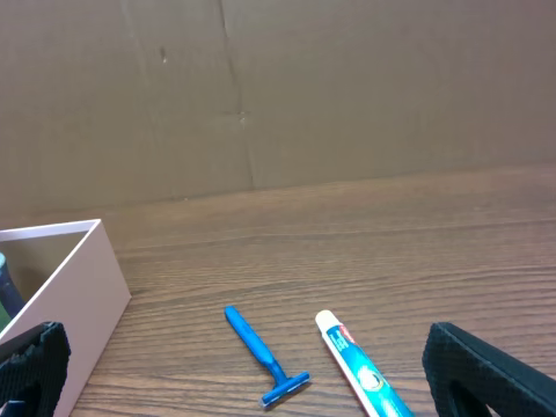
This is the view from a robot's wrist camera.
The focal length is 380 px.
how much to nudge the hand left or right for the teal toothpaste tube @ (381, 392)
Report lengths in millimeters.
right: 95
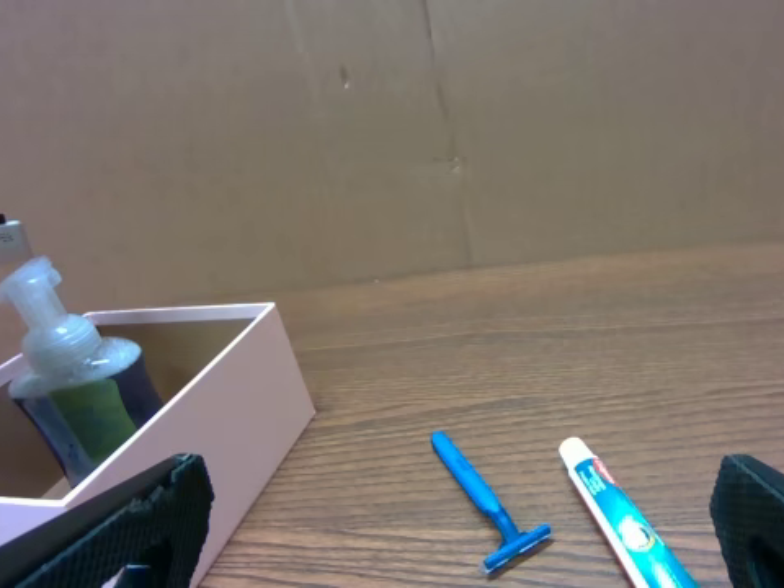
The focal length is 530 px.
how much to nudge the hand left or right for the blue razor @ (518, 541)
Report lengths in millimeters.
right: 34
